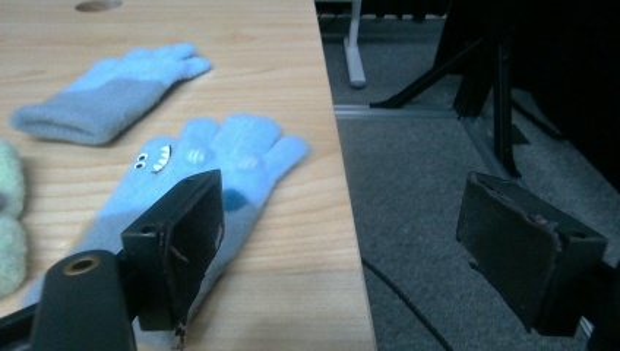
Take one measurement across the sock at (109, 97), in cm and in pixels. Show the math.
Real size ≈ 12.7 cm
Endpoints: (43, 137), (194, 47)
Size in pixels = sqrt((194 - 43)^2 + (137 - 47)^2) = 176 px
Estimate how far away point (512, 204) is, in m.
0.074
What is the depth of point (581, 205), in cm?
96.4
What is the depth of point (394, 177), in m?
1.037
